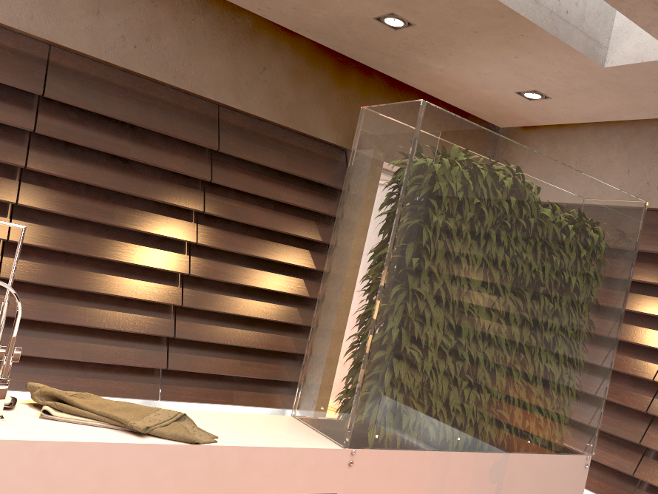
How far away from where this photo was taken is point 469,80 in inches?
159

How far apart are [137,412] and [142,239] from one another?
198cm

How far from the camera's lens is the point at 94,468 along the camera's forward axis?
5.69 feet

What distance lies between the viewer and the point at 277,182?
422 centimetres

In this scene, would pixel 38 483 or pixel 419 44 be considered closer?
pixel 38 483

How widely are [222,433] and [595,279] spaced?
1757mm

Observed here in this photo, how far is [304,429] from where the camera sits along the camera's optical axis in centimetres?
232

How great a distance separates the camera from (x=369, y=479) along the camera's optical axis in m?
2.25

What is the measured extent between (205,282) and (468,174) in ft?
7.08

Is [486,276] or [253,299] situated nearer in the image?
[486,276]

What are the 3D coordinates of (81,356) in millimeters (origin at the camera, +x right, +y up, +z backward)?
(-1347, -598, -3613)

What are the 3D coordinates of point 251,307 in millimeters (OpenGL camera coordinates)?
(-494, -382, -4173)

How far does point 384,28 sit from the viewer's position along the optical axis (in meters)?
3.53

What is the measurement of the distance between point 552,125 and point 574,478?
9.25 feet

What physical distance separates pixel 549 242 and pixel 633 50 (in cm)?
127

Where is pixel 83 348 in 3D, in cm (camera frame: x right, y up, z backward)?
(-134, -56, -364)

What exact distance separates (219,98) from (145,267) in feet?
3.59

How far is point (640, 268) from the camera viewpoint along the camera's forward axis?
4038 millimetres

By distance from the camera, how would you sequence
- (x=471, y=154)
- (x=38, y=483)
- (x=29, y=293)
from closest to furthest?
(x=38, y=483)
(x=471, y=154)
(x=29, y=293)

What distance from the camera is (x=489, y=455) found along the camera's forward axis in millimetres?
2586

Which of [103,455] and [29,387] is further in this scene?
[29,387]

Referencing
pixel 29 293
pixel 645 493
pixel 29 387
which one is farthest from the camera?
pixel 645 493

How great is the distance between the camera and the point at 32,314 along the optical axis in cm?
346
